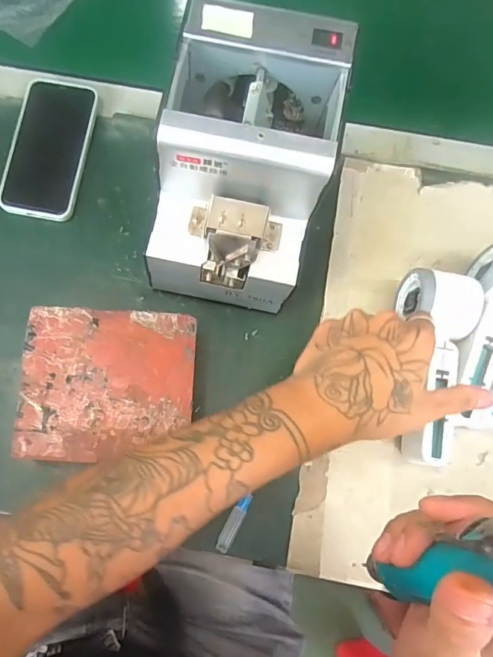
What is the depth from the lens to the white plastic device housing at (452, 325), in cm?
38.6
